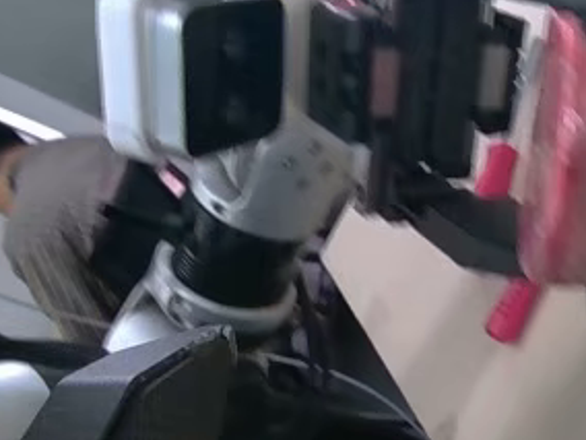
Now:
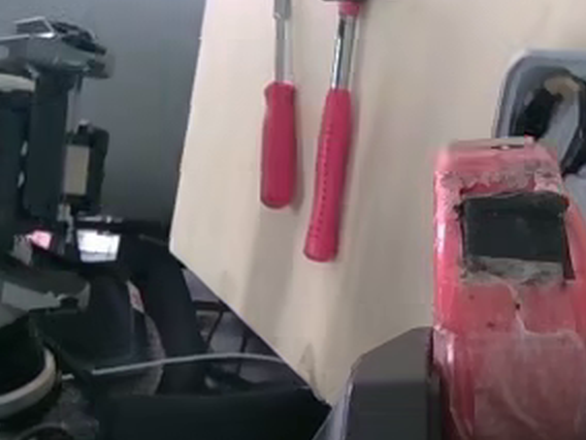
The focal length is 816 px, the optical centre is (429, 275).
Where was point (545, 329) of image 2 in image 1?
moved
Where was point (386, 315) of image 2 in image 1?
[562, 425]
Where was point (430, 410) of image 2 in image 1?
on the gripper
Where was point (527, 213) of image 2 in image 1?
on the gripper
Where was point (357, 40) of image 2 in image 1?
out of view
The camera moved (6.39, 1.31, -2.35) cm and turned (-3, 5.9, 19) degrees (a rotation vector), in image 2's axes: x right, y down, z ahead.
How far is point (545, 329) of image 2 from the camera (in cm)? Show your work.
In image 1: it moved, so can't triangulate
Depth ≈ 7.8 cm
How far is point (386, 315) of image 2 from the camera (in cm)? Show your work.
In image 1: (562, 425)
Lens distortion: small
With the camera's turn undone = (562, 425) rotated by (3, -5.9, -19) degrees = (511, 344)
Disparity in x = 511 − 386 = 125 px
Pixels from centre = 511 − 429 = 82 px
Depth = (focal length × move right − pixels from centre × move ahead) ÷ disparity = (816 × 6.39 − 82 × (-2.35)) ÷ 125 = (5214.24 − (-192.7)) ÷ 125 = 5406.94 ÷ 125 = 43.3 cm
